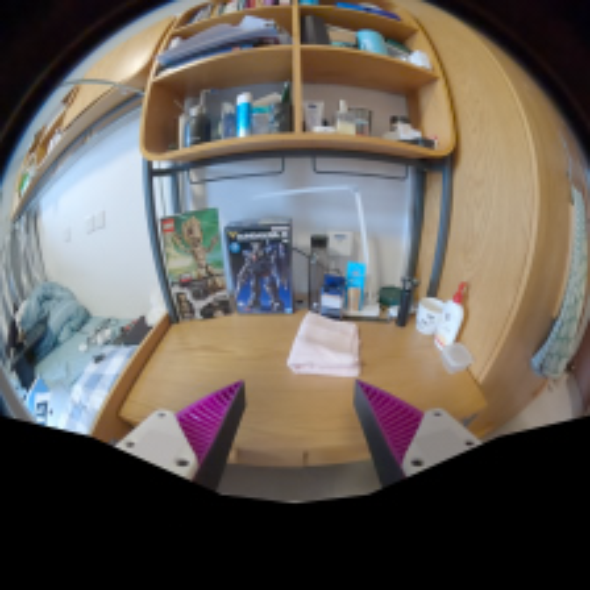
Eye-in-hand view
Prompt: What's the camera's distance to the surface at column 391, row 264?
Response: ~86.5 centimetres

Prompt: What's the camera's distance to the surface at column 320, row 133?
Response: ~42.9 centimetres

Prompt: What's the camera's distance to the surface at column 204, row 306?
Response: ~74.9 centimetres

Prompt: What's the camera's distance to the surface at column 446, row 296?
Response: ~62.2 centimetres

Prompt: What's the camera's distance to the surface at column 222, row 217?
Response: ~79.9 centimetres

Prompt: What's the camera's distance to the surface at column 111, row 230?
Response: ~81.1 centimetres

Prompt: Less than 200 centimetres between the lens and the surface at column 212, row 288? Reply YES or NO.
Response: YES

